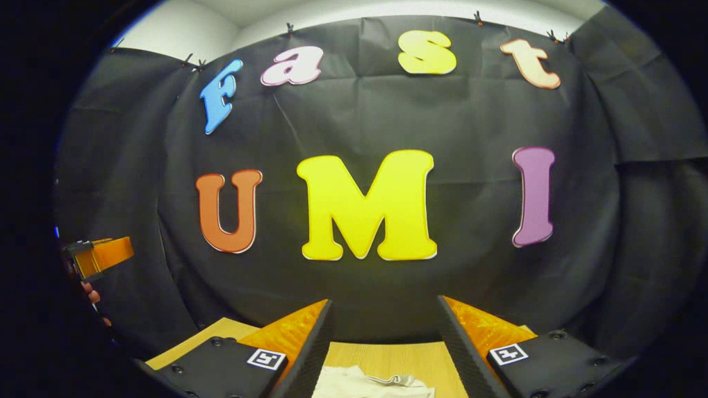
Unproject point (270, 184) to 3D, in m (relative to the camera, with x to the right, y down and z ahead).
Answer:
(-0.252, -0.050, 0.638)

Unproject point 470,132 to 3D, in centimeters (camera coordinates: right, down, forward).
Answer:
(31.4, -21.1, 52.5)

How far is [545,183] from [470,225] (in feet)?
0.909

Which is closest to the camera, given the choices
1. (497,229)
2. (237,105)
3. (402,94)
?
(497,229)

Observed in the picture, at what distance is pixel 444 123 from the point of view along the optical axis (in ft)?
1.785

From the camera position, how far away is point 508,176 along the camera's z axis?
49.1cm

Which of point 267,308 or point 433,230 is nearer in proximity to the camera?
point 433,230

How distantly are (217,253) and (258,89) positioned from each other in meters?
0.668

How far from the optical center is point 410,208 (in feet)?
1.789

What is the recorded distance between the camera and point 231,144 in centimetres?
67.1

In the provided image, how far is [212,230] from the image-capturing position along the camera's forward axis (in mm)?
684

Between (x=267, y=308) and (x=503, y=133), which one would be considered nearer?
(x=503, y=133)

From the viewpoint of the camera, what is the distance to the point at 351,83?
2.022 feet

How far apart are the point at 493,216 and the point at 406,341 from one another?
19.97 inches

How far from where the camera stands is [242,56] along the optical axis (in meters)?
0.687

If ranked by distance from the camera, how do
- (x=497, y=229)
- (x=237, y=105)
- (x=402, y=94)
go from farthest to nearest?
(x=237, y=105) > (x=402, y=94) > (x=497, y=229)

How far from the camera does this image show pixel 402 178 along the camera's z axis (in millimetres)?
552

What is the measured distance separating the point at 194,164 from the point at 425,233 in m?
0.880

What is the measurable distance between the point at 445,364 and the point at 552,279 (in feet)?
1.458

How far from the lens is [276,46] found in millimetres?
658

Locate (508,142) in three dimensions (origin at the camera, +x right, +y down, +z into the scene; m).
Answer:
(0.424, -0.186, 0.496)

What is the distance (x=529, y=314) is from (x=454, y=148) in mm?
662

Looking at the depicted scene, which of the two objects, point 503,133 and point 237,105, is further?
point 237,105
